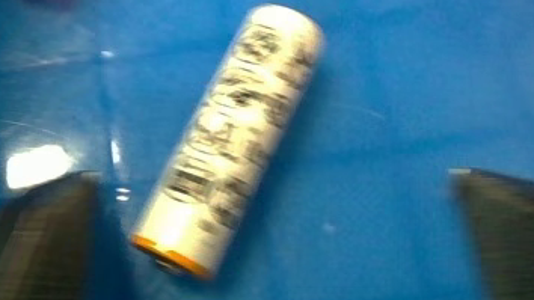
Question: How long is the battery at its longest point?
Answer: 4.9 cm

Question: Please report the distance between the lens and the battery.
Answer: 9.7 cm

Question: What does the battery measure across?
Answer: 1.5 cm

